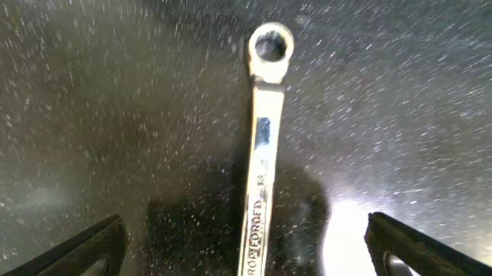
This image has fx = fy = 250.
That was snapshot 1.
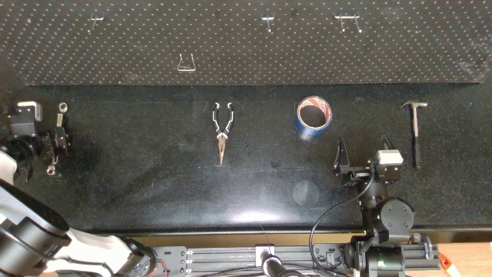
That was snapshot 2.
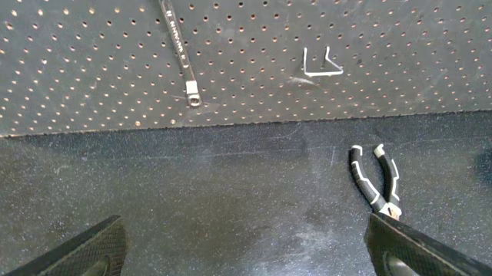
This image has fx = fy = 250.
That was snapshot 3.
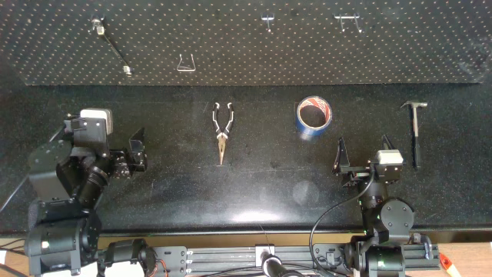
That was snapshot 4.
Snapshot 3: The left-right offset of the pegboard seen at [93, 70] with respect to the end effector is 19.7 cm left.
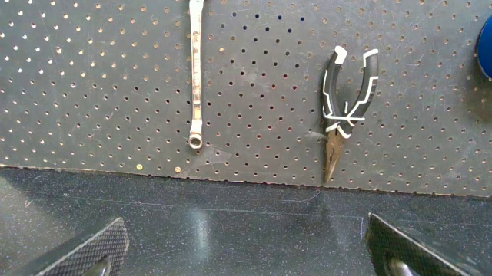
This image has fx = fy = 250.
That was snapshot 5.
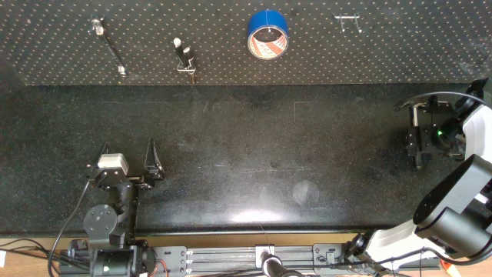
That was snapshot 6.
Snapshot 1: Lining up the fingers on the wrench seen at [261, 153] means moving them 0.8 cm right and 1.4 cm up.
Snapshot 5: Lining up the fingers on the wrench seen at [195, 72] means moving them 6.8 cm left and 1.2 cm up.
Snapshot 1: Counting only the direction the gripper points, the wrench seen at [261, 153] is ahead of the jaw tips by 3.6 cm.
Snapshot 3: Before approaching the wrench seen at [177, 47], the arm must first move 8.9 cm left and 3.9 cm up.
